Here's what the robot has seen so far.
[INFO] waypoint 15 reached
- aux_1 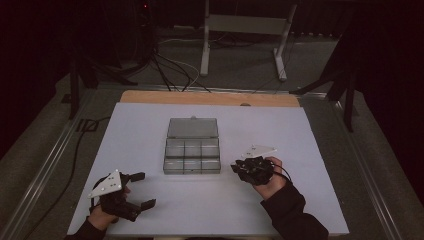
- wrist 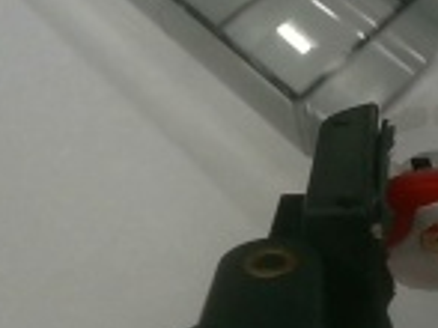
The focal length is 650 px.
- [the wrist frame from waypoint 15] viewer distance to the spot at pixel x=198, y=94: 21.1 centimetres.
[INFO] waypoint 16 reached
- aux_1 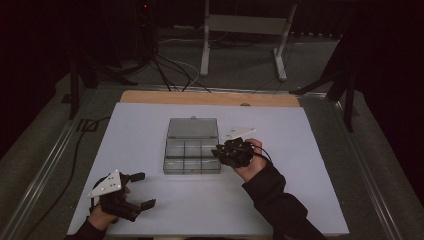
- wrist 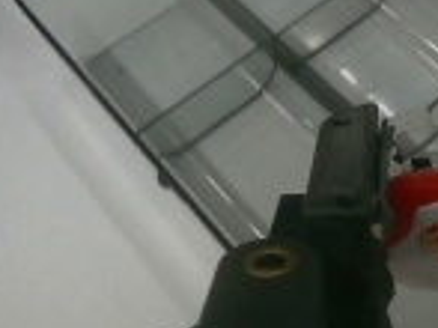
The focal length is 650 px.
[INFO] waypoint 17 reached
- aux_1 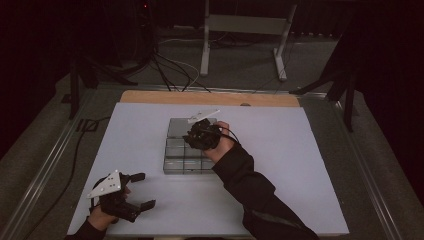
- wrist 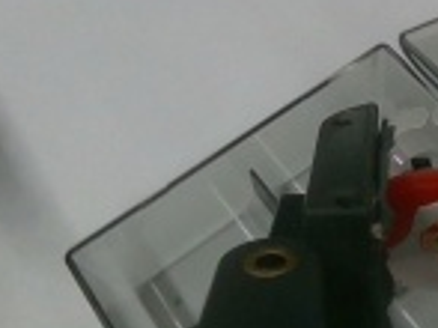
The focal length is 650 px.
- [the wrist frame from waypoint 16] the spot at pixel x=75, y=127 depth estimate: 26.2 centimetres.
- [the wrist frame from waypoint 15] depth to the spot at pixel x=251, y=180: 19.4 centimetres.
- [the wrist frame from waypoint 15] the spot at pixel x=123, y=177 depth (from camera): 20.4 centimetres.
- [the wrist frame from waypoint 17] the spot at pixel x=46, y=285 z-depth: 25.3 centimetres.
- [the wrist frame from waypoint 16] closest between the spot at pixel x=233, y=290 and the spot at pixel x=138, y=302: The spot at pixel x=233, y=290.
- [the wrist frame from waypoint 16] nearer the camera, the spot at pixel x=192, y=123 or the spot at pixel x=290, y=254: The spot at pixel x=290, y=254.
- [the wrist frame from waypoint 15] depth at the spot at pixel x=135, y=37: 22.5 centimetres.
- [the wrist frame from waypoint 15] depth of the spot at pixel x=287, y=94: 15.2 centimetres.
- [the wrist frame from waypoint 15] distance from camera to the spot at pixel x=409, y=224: 8.4 centimetres.
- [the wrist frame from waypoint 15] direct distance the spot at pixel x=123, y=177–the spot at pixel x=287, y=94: 7.0 centimetres.
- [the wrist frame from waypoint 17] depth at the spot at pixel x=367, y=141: 9.1 centimetres.
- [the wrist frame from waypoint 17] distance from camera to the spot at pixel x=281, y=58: 27.9 centimetres.
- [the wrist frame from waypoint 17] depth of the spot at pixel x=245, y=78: 27.7 centimetres.
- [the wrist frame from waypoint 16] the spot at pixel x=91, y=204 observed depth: 24.5 centimetres.
